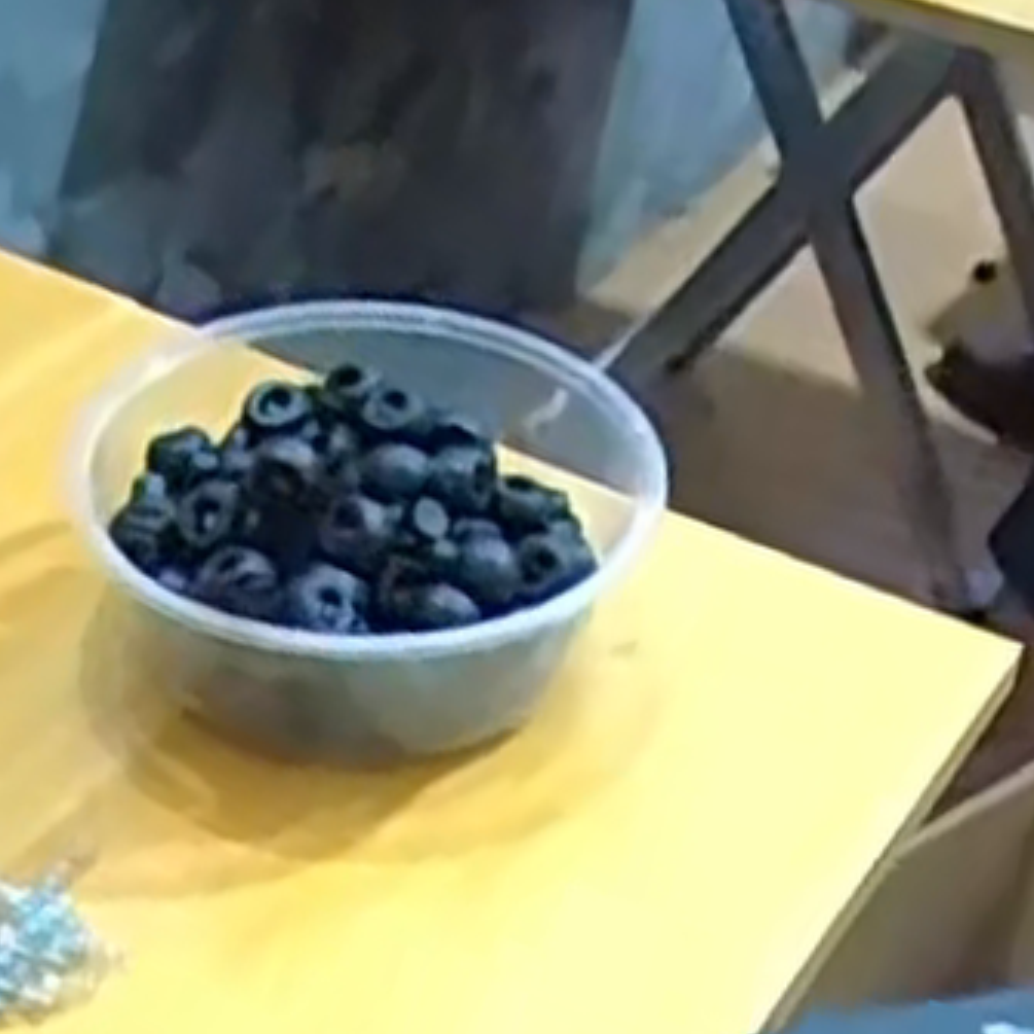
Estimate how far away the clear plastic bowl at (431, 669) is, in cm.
55.5
